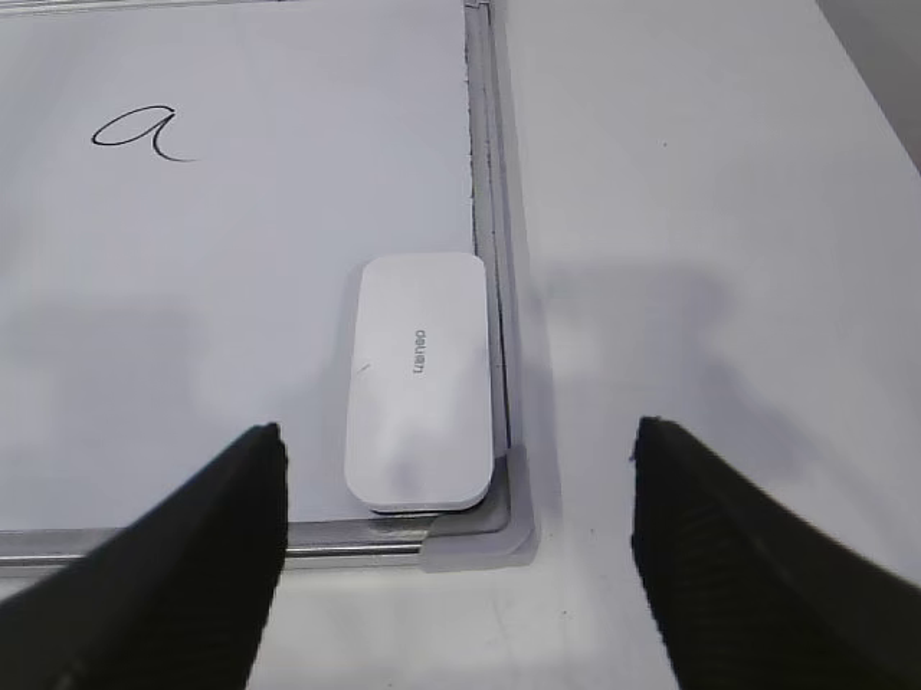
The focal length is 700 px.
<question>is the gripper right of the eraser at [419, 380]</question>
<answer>yes</answer>
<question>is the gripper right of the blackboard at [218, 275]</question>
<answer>yes</answer>
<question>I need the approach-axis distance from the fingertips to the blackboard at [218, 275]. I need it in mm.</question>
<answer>265 mm</answer>
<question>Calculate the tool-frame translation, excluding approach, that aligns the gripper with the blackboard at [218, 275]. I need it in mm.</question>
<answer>left 125 mm, down 65 mm</answer>
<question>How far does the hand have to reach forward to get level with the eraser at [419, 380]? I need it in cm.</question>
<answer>17.2 cm</answer>
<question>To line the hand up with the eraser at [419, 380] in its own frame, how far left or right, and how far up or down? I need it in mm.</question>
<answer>left 14 mm, down 80 mm</answer>
